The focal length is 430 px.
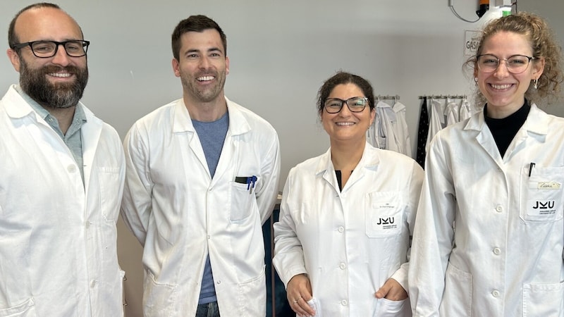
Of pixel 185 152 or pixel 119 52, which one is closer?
pixel 185 152

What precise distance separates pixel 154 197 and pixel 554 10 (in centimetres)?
263

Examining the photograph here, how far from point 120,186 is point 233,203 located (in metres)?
0.45

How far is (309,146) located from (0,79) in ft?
7.34

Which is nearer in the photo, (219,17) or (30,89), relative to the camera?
(30,89)

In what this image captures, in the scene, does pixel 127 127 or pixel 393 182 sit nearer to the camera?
pixel 393 182

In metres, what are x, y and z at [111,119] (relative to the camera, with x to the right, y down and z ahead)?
(-1.17, -0.27, 2.97)

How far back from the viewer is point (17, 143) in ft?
4.41

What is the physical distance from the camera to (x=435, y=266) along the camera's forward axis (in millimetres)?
1516

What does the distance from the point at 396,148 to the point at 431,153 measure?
2.22 metres

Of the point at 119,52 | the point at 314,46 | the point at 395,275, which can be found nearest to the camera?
the point at 395,275

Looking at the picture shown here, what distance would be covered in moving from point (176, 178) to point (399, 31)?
114 inches

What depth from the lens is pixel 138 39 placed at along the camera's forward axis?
118 inches

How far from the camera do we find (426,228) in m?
1.53

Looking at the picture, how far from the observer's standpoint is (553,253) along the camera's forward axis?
1.37 meters

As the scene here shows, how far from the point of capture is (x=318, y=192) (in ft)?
5.79

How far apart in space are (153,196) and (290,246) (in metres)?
0.63

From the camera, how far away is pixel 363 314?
1.63 m

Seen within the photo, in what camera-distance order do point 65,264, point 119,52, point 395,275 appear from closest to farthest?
1. point 65,264
2. point 395,275
3. point 119,52

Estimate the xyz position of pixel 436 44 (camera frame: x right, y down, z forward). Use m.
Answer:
(1.45, -1.08, 4.09)

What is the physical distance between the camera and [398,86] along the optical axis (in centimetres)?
396

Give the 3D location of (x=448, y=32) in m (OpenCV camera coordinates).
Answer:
(1.58, -1.20, 4.14)

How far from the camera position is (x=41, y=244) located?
1325 millimetres
